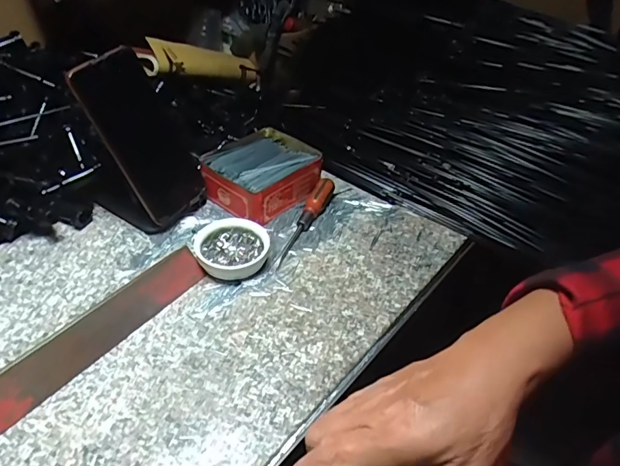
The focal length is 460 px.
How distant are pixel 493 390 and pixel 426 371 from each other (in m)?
0.040

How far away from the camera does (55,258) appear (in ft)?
1.530

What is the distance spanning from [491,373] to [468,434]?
0.040m

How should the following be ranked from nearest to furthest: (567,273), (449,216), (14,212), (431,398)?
(431,398) < (567,273) < (14,212) < (449,216)

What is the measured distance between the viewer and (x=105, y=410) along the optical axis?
0.346 meters

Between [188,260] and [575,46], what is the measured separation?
1.830ft

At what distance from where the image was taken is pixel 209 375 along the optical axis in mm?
374

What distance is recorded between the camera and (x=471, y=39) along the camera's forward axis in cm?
64.7

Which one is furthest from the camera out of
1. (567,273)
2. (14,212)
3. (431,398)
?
(14,212)

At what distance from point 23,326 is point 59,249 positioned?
10.0 centimetres

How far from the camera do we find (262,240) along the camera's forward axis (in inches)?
18.83

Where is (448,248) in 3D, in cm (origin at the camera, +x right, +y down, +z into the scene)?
(15.5, 1.7, 51.9)

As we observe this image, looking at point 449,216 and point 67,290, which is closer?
point 67,290

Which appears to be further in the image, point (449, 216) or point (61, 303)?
point (449, 216)

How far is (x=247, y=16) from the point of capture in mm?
777

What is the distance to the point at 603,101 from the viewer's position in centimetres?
55.8

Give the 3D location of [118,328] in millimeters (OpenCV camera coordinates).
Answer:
(-163, 81, 395)

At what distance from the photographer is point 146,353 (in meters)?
0.386

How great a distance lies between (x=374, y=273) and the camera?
1.575ft

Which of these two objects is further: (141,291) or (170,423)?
(141,291)

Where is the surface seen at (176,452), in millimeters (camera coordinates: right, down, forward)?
(-94, 155, 326)

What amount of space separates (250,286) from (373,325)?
0.406ft

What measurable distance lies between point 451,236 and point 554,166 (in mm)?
146
